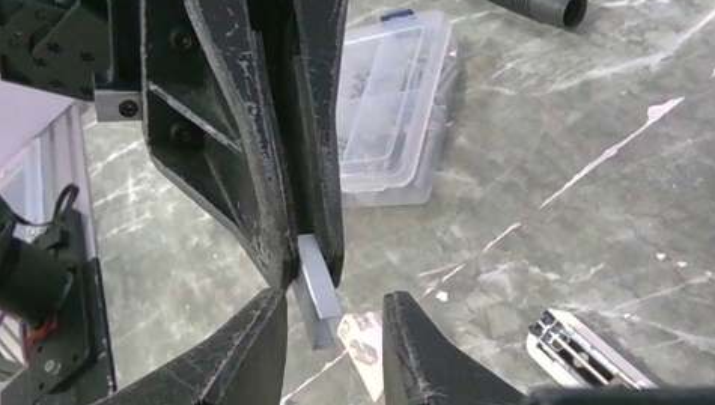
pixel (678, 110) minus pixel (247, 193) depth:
19.5 centimetres
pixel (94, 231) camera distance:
63.8 centimetres
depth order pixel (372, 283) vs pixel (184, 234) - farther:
pixel (184, 234)
